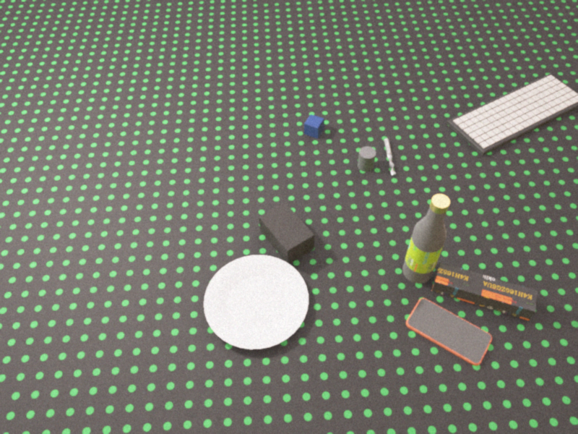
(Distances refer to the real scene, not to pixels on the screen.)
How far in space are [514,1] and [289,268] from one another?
3.995 ft

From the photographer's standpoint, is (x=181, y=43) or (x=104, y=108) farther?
(x=181, y=43)

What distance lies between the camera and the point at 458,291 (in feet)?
3.309

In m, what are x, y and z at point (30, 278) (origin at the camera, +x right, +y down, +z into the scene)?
(-0.538, 0.127, 1.084)

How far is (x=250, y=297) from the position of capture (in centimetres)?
103.9

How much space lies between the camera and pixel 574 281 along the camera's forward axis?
1048 millimetres

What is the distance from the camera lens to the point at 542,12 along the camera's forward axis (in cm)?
161.0

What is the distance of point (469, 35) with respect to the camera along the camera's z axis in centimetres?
155.0

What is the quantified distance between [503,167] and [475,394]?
1.850ft

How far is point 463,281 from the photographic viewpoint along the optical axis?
3.321ft

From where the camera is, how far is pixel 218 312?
1015 mm

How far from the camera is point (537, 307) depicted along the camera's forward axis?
1016 mm

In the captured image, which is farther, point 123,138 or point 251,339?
point 123,138

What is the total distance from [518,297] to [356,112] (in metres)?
0.623

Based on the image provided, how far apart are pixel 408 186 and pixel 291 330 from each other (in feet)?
1.489

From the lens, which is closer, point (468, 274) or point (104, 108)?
point (468, 274)

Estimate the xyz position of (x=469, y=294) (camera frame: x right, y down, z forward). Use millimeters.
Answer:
(348, 150, 1005)
